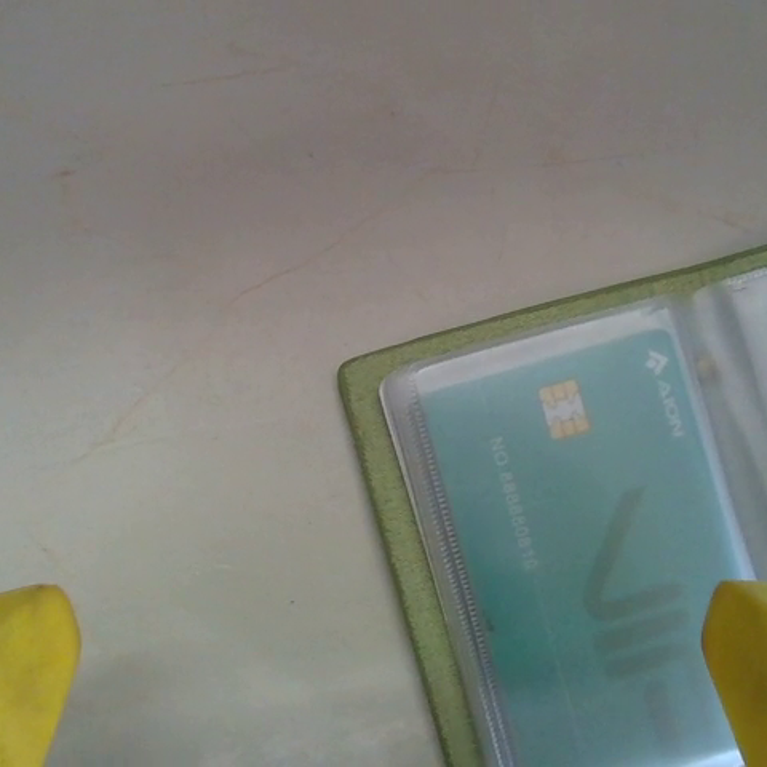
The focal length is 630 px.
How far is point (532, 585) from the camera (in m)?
0.128
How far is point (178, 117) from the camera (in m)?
0.137
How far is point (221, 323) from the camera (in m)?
0.135
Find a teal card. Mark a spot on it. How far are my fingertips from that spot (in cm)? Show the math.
Where the fingertips would meet: pixel (388, 616), depth ≈ 9.4 cm
Teal card: pixel (592, 518), depth ≈ 13.1 cm
Ahead = object depth − fingertip depth = 13.1 − 9.4 = 3.7 cm
Right of the fingertips ≈ 4.3 cm
Down from the fingertips ≈ -0.6 cm
Straight-line distance = √(ahead² + right² + down²) = √(3.7² + 4.3² + (-0.6)²) = 5.7 cm
